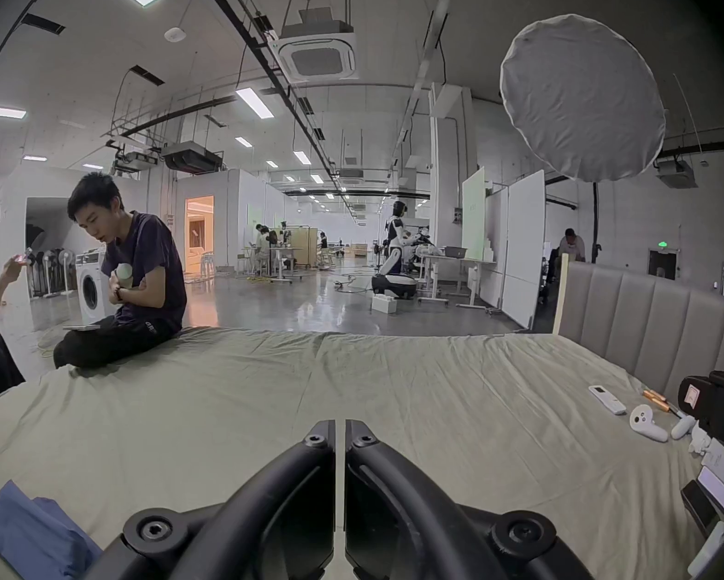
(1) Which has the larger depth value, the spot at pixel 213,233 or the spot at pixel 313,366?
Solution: The spot at pixel 213,233 is the farther one.
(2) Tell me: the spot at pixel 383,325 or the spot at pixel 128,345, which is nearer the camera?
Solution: That's the spot at pixel 128,345.
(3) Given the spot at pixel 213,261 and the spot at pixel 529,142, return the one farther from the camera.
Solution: That's the spot at pixel 213,261.
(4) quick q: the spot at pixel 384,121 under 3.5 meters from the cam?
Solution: no
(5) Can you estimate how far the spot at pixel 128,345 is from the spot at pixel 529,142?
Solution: Estimated: 1.90 meters.
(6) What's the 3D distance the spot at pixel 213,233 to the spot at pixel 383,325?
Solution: Straight line: 5.86 meters.
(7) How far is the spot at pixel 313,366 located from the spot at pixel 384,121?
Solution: Roughly 7.37 meters in a straight line.
